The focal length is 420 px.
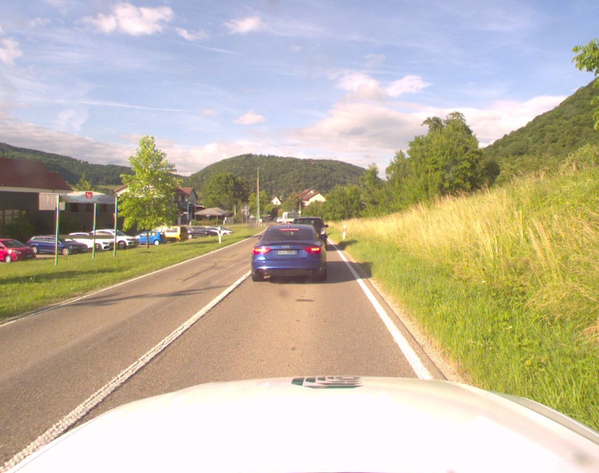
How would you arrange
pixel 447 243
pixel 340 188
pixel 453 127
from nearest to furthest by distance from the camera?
1. pixel 447 243
2. pixel 453 127
3. pixel 340 188

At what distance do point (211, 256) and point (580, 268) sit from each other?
47.2 ft

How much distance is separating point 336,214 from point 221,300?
192 feet

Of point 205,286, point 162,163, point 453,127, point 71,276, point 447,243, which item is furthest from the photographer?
point 453,127

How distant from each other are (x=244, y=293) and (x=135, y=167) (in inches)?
937

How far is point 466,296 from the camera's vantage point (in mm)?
6708

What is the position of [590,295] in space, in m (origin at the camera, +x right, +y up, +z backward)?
(3.87, -0.77, -5.44)

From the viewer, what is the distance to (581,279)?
19.4 ft

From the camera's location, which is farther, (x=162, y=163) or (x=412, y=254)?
(x=162, y=163)

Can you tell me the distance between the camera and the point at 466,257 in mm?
9745

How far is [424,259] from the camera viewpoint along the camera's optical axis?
39.2 ft

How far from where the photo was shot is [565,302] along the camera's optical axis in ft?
14.4

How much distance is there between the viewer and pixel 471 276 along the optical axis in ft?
29.5

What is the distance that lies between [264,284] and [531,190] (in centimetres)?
926

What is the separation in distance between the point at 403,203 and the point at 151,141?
728 inches

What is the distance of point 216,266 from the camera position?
13942 millimetres

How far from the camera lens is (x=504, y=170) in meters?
75.2

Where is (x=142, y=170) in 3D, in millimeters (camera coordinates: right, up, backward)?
(-10730, 4566, -29493)

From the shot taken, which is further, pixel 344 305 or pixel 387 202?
pixel 387 202

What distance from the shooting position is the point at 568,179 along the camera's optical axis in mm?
13674

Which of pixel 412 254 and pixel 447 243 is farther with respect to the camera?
pixel 412 254

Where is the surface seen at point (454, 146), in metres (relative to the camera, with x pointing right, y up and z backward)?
(13.07, 7.47, -34.40)

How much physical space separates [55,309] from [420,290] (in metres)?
6.38
